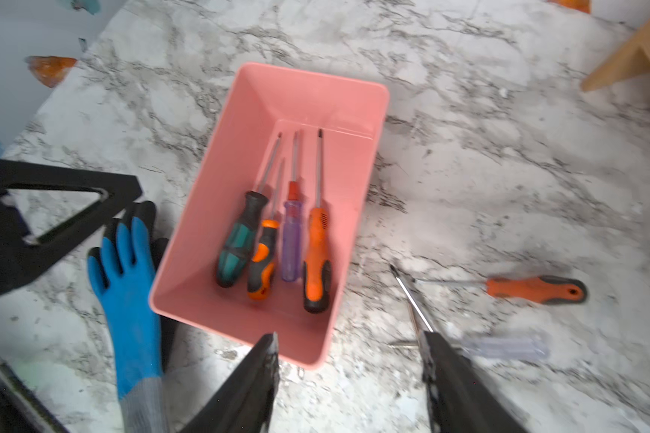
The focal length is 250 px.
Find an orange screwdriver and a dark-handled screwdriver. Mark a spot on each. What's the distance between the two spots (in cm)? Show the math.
Orange screwdriver: pixel (316, 266), depth ≈ 25.3 cm
Dark-handled screwdriver: pixel (236, 252), depth ≈ 25.9 cm
Difference in the image plane ≈ 8.4 cm
Depth difference = 25.9 - 25.3 = 0.6 cm
Total distance = √(difference in the image plane² + depth difference²) = √(8.4² + 0.6²) = 8.4 cm
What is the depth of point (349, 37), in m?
0.342
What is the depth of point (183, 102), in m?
0.345
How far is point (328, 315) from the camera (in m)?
0.258
